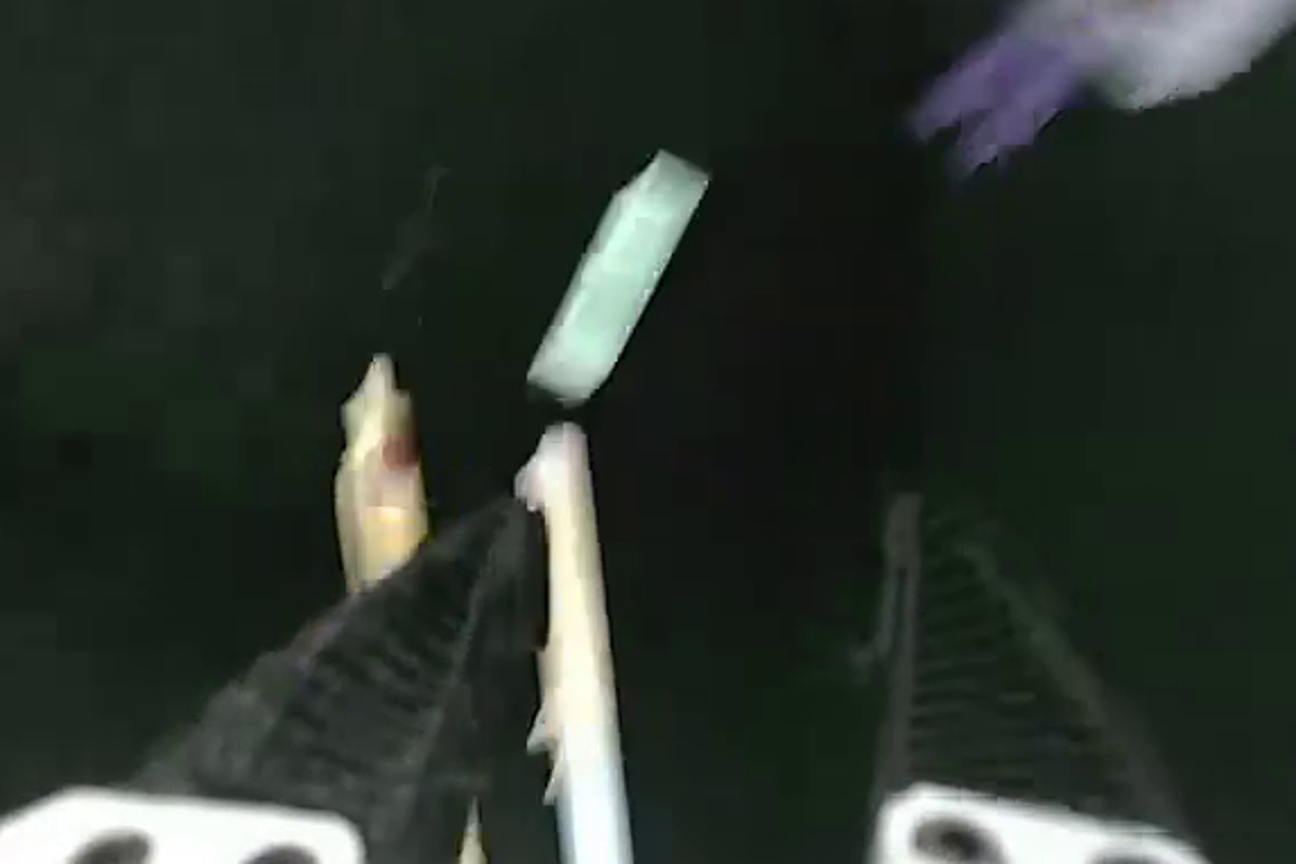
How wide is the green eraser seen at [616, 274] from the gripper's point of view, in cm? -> Approximately 2.1 centimeters
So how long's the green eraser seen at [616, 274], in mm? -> Approximately 71 millimeters
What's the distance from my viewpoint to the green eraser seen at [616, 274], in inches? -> Approximately 10.2 inches
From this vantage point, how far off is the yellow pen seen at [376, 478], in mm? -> Approximately 239 millimeters
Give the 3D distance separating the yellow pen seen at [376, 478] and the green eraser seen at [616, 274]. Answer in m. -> Approximately 0.077 meters
